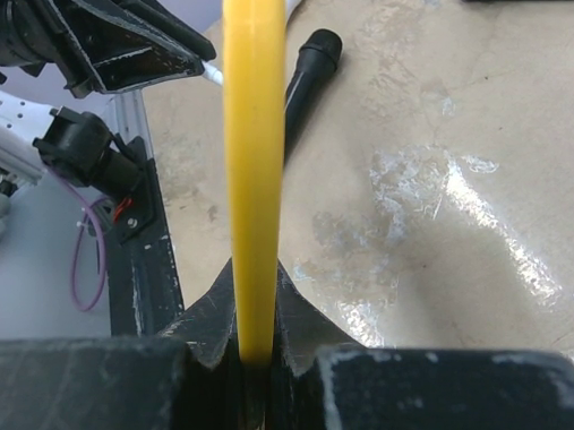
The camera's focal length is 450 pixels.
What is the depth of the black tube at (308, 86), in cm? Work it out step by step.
Actual span ≈ 15.9 cm
Edge pixels: (285, 160), (327, 29)
Apparent span = √((327 − 285)² + (160 − 29)²) = 138 px
Distance from the camera = focal length × actual span ÷ apparent span = 450 × 15.9 ÷ 138 = 51.8 cm
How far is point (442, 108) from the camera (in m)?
0.419
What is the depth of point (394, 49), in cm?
49.3
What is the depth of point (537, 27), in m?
0.399
